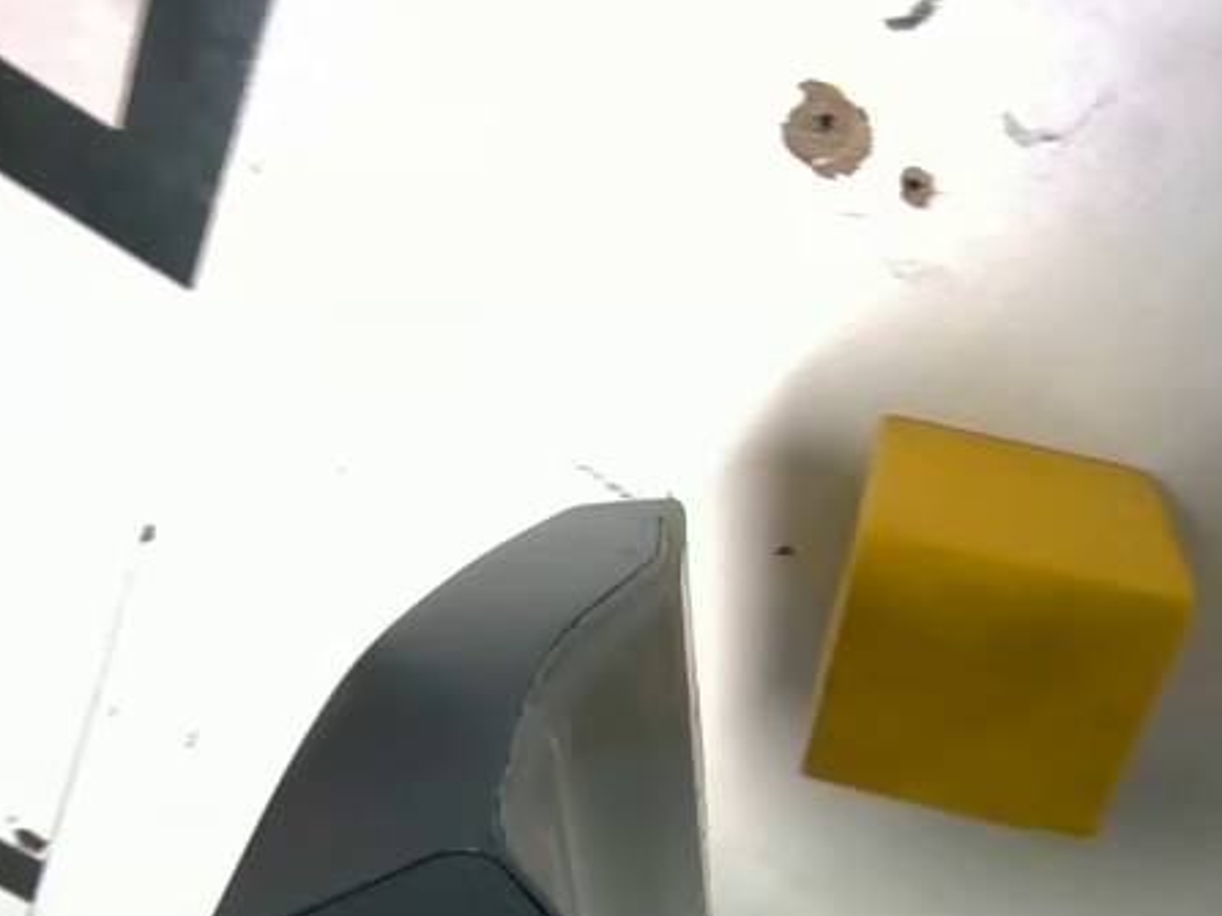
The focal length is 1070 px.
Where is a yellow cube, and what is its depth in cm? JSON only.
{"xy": [996, 657], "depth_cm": 13.3}
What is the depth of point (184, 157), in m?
0.17
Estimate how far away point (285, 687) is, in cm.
21.9
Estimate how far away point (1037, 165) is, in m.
0.14
